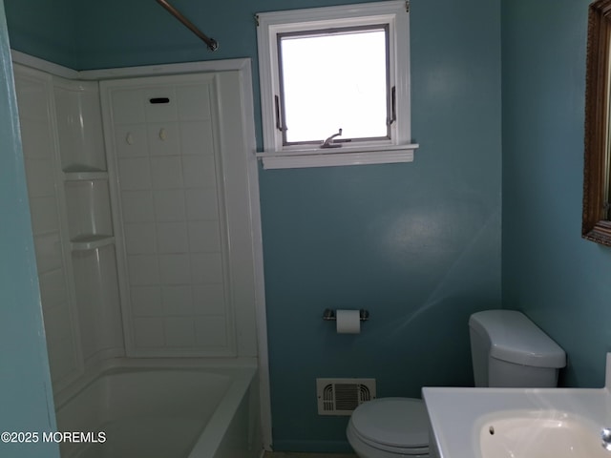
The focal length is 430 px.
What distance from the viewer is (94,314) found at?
7.84 ft

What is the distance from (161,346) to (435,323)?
149cm

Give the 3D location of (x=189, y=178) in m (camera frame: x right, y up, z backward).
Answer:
(-0.61, 0.26, -2.27)

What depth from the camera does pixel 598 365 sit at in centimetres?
124

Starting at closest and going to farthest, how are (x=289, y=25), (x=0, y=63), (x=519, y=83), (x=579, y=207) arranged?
(x=0, y=63)
(x=579, y=207)
(x=519, y=83)
(x=289, y=25)

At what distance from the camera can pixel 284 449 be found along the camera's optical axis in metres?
2.37

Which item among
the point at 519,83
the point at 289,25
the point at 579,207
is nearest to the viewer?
the point at 579,207

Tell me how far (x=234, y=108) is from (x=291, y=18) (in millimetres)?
511

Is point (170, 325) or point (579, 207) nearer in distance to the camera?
point (579, 207)

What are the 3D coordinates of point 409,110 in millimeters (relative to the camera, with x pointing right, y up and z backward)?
(500, 573, -2096)

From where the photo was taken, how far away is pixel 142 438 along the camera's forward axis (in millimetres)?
2223

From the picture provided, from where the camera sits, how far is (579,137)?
51.1 inches

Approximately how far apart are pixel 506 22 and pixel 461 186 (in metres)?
0.75

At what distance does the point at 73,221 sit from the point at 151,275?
1.56 ft

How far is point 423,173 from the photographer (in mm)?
2121

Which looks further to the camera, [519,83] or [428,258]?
[428,258]

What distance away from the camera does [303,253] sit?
2244 millimetres

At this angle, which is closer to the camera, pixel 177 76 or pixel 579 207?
pixel 579 207

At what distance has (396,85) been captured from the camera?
2100mm

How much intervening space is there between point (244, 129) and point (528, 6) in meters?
1.33

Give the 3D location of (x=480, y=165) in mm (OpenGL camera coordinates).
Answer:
(841, 305, -2084)

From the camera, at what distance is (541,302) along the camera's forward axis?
64.2 inches

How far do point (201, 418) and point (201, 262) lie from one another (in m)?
0.80
